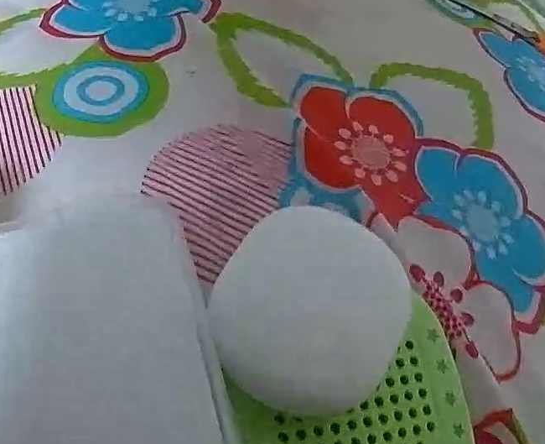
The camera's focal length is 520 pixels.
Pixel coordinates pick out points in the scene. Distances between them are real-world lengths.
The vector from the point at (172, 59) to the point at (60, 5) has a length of 6.9 centimetres.
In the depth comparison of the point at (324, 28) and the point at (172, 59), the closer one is the point at (172, 59).
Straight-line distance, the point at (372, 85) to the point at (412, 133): 2.9 centimetres.
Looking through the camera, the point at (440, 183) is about 19.3 centimetres away.
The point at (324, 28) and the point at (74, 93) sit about 12.0 centimetres from each other.
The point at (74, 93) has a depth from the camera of 18.3 centimetres.
